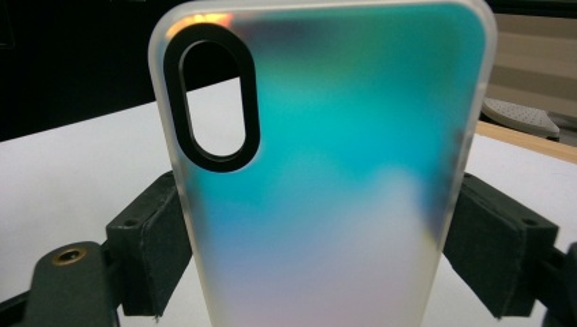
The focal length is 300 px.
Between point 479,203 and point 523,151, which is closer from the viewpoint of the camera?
point 479,203

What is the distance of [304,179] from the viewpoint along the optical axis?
0.070 meters

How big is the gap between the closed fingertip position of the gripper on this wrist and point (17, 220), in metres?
0.279

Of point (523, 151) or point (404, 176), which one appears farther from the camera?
point (523, 151)

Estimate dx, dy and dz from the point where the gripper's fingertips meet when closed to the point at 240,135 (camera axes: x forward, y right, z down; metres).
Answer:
(0.263, -0.069, -0.041)

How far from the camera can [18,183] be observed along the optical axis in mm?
292

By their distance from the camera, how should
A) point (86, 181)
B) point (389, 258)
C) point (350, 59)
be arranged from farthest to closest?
point (86, 181)
point (389, 258)
point (350, 59)

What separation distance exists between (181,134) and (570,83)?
57.73 inches

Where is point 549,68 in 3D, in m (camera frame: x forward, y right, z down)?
(1.081, 0.961, -0.346)

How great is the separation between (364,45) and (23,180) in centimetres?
36.9

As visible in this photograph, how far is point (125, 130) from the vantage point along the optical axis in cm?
38.6

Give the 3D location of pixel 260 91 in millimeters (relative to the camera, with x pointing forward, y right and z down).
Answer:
(61, -6, -15)

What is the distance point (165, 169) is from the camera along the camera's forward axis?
31.2 centimetres

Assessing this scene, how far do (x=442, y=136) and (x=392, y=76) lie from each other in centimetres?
1.8

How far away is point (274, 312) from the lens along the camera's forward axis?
0.094 meters

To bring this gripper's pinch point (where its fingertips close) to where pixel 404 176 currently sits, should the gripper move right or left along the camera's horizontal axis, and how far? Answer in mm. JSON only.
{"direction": "right", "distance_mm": 19}

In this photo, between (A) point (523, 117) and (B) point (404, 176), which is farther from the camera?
(A) point (523, 117)

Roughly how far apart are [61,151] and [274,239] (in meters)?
0.369

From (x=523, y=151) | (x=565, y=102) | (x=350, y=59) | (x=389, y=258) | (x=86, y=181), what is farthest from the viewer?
(x=565, y=102)

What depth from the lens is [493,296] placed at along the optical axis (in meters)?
0.070

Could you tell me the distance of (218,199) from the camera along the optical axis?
0.072 m

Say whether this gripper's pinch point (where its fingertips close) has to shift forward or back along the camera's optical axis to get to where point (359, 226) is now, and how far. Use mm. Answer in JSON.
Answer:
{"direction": "back", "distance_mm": 35}

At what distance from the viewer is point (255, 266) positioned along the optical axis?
85mm

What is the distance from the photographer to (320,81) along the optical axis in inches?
2.38

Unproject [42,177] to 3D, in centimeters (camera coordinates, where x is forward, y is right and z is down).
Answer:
(29.9, -25.0, 1.5)
